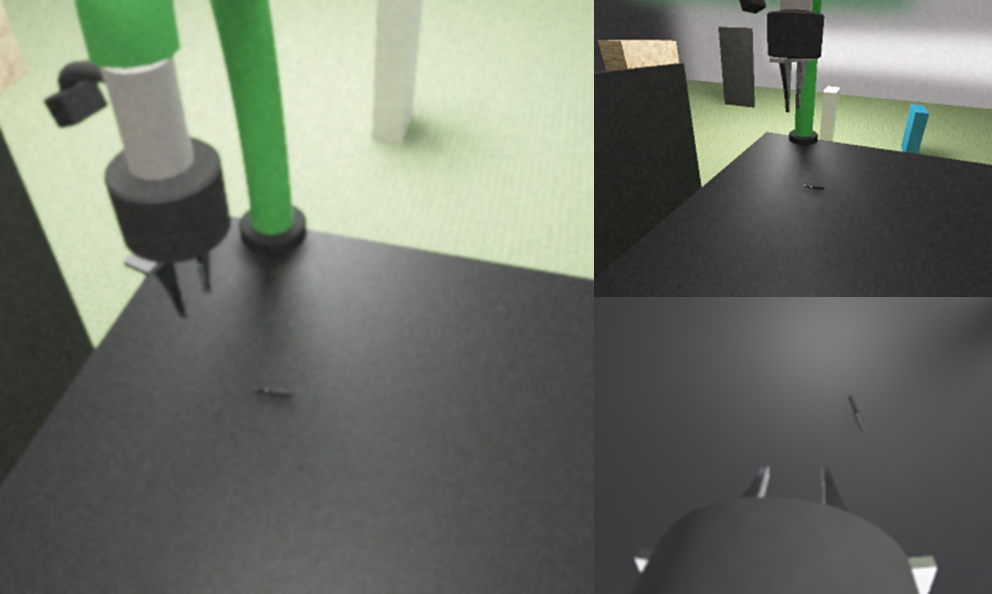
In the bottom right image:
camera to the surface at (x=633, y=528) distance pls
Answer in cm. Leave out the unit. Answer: 42.3
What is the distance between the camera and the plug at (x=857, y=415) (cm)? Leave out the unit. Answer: 32.1
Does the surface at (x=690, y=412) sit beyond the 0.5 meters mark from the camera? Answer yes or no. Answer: No.
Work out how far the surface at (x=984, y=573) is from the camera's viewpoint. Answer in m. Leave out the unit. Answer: 0.425
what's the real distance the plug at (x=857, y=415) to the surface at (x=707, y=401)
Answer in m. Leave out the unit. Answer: 0.159
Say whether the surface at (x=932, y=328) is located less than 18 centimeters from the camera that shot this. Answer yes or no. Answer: No.
